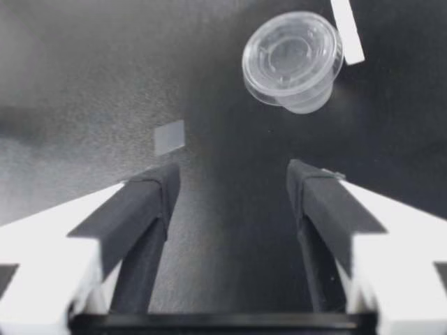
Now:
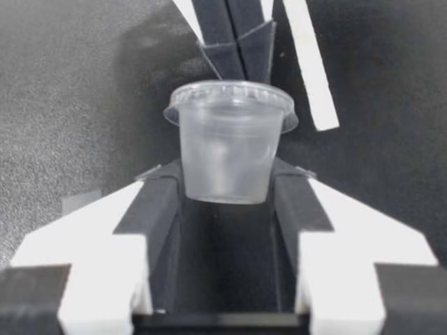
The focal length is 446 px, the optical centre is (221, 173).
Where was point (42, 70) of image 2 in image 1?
[133, 38]
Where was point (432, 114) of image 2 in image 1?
[439, 44]
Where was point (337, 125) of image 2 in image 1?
[363, 58]
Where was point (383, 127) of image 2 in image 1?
[399, 57]
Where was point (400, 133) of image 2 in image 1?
[413, 61]
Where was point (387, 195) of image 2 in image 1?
[401, 107]
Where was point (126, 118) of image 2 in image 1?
[199, 68]
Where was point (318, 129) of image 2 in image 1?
[348, 63]
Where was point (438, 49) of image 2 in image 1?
out of view
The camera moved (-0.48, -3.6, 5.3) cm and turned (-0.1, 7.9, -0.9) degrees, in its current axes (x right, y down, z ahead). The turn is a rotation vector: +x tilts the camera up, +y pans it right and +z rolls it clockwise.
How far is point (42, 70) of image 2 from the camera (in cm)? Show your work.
Same point in image 1: (133, 38)
Lens distortion: small
With the camera's turn undone = (133, 38) rotated by (0.1, -7.9, 0.9) degrees = (69, 30)
Disparity in y = 30 - 70 = -40 px
Pixels from centre = 30 - 173 = -143 px
Depth = (focal length * move down - pixels from centre * move ahead) / disparity = (446 * (-3.6) - (-143) * 5.3) / (-40) = (-1605.6 - (-757.9)) / (-40) = -847.7 / (-40) = 21.2 cm
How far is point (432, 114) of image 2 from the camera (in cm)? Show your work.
Same point in image 1: (439, 44)
Lens distortion: small
With the camera's turn undone = (439, 44) rotated by (0.1, -7.9, 0.9) degrees = (369, 53)
Disparity in x = 369 - 432 = -63 px
Pixels from centre = 369 - 221 = 148 px
Depth = (focal length * move right - pixels from centre * move ahead) / disparity = (446 * (-0.48) - 148 * 5.3) / (-63) = (-214.08 - 784.4) / (-63) = -998.48 / (-63) = 15.8 cm
